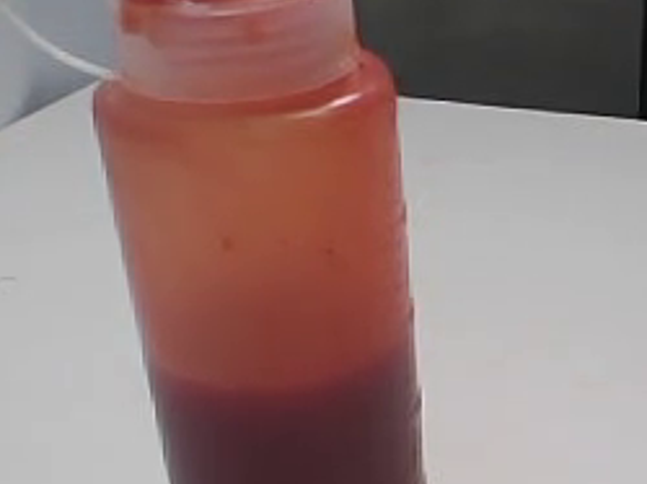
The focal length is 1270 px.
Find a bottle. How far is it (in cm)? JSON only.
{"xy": [247, 107], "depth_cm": 26.2}
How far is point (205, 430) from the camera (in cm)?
31.0
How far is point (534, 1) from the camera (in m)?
3.187
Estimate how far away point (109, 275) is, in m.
0.551
